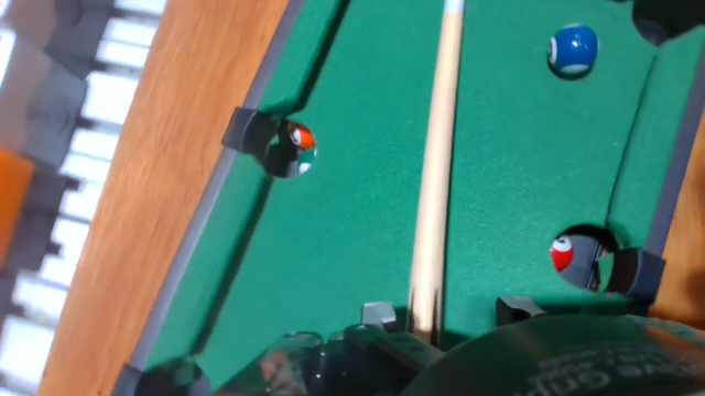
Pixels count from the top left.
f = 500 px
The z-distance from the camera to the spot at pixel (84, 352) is 33.3 cm.
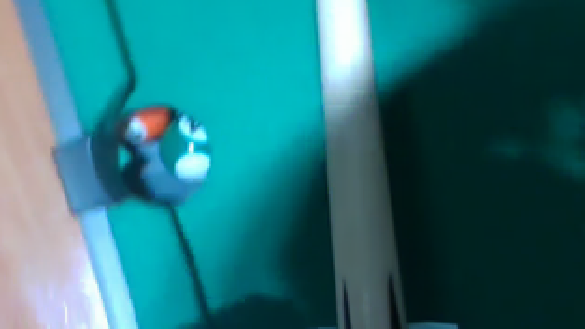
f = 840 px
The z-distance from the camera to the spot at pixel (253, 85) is 28.0 cm.
